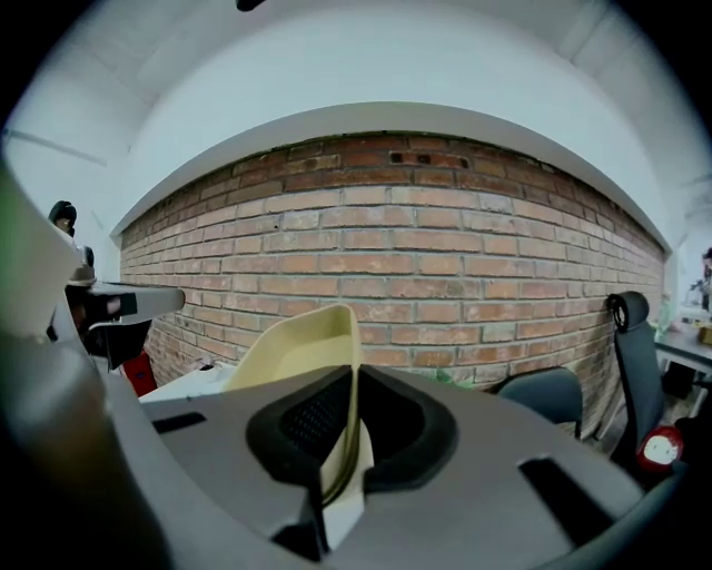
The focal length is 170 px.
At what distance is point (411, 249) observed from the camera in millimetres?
386

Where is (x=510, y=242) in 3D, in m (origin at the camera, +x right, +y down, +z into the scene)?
(0.407, -0.108, 0.344)

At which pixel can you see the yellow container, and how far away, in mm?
[292, 346], 178 mm

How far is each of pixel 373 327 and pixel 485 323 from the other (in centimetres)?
29.1

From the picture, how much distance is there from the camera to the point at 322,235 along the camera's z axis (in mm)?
413

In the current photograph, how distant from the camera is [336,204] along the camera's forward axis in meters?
0.405

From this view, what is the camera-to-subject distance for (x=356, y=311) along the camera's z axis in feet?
1.325

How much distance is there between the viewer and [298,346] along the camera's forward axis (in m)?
0.178

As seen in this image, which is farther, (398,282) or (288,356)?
(398,282)

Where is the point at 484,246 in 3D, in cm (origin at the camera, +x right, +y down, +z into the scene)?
(32.3, -9.1, 35.6)

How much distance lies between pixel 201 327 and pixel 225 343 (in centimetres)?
13.7

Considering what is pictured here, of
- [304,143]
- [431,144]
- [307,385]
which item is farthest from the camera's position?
[304,143]

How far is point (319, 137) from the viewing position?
0.391 metres

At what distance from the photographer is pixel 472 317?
0.364 meters

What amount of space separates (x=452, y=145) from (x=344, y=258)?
446 mm

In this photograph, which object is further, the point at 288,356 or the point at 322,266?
the point at 322,266

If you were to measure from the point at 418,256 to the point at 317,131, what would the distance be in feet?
1.350

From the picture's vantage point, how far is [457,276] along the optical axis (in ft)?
1.209
